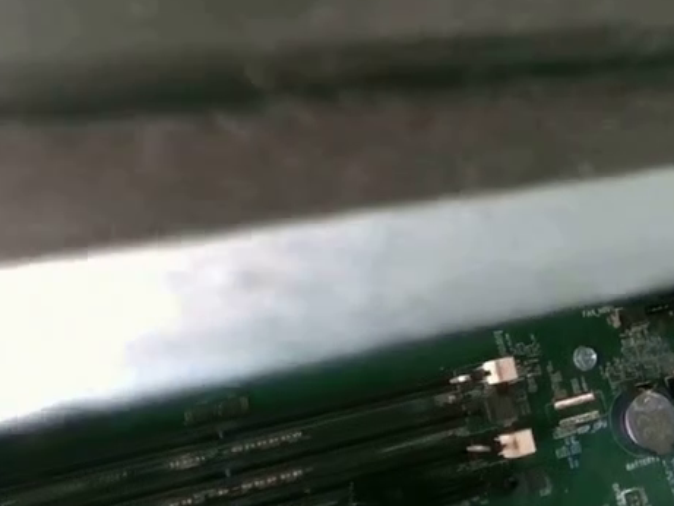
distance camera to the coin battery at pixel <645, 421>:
180 millimetres
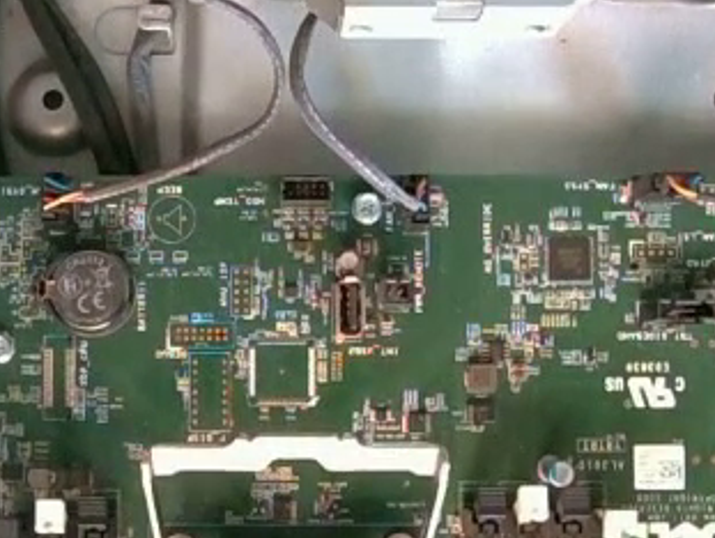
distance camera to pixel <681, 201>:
246 millimetres
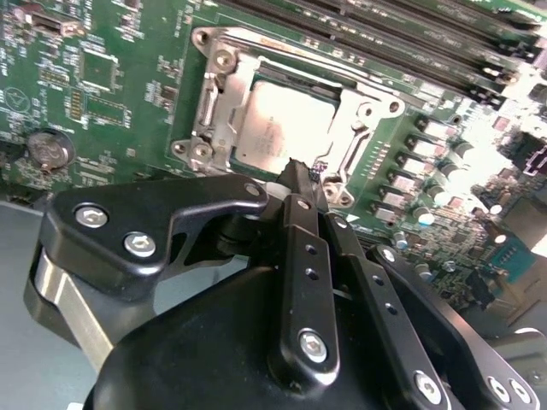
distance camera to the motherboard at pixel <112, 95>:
166 millimetres
